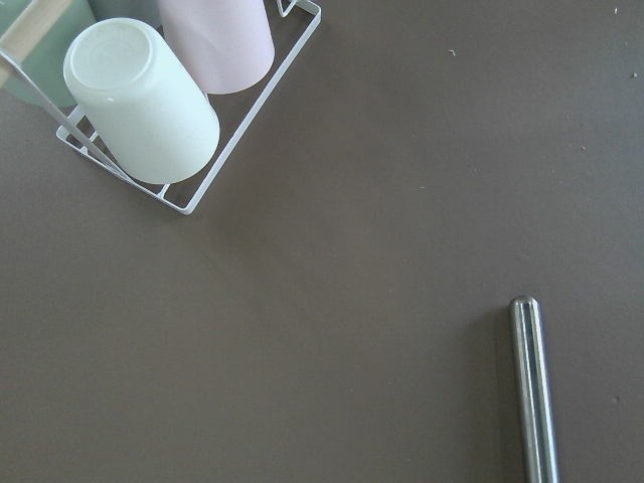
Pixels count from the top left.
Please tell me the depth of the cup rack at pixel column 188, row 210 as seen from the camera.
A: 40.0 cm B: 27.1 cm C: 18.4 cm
A: 40.0 cm
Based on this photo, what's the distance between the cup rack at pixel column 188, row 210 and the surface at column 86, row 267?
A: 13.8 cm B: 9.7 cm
B: 9.7 cm
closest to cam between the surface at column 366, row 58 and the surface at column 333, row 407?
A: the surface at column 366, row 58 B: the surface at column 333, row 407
B: the surface at column 333, row 407
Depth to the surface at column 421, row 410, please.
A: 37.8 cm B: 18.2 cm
A: 37.8 cm
